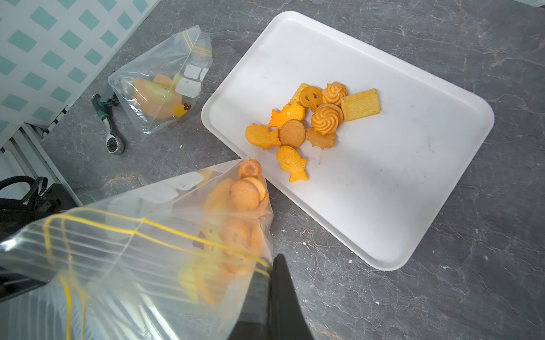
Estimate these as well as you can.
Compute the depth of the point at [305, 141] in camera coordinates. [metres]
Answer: 0.314 m
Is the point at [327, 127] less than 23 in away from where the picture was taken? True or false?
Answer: True
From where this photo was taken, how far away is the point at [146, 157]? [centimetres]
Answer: 36.8 cm
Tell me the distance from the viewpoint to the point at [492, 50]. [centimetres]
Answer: 29.6 cm
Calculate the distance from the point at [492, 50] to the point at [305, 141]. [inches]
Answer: 12.5 in
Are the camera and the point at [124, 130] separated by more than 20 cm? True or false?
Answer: True
